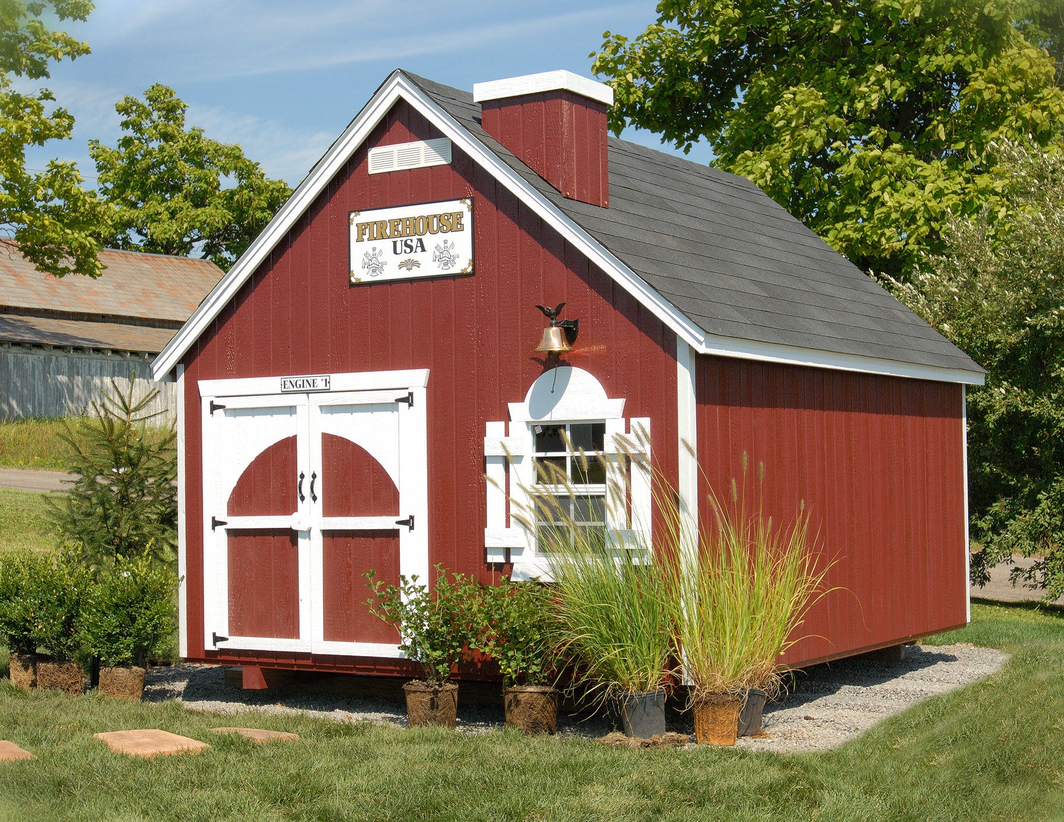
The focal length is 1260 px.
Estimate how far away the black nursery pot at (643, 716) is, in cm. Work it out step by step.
Edges: (644, 692), (644, 738)
Physical size ≈ 29.0 cm
Size in pixels = 738 - 692 = 46 px
Depth = focal length * physical size / size in pixels = 1260 * 29.0 / 46 = 794.3 cm
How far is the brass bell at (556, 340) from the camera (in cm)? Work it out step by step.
Edges: (536, 348), (572, 348)
Physical size ≈ 25.6 cm
Size in pixels = 572 - 536 = 36 px
Depth = focal length * physical size / size in pixels = 1260 * 25.6 / 36 = 896.0 cm
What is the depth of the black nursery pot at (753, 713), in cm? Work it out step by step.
Edges: (756, 689), (747, 736)
Physical size ≈ 31.8 cm
Size in pixels = sqrt((756 - 747)^2 + (736 - 689)^2) = 48 px
Depth = focal length * physical size / size in pixels = 1260 * 31.8 / 48 = 834.8 cm
